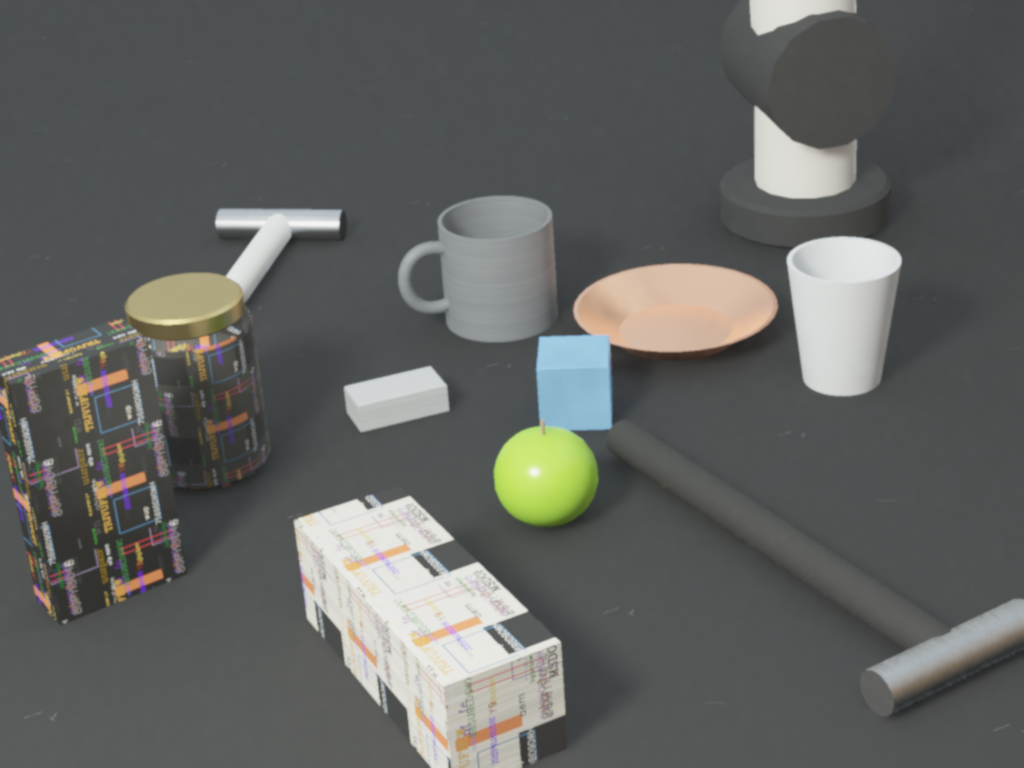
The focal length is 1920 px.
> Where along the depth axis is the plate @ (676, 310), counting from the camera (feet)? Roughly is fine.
5 ft
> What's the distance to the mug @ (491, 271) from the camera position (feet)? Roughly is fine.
5 ft
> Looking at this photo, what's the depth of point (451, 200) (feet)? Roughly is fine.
6 ft
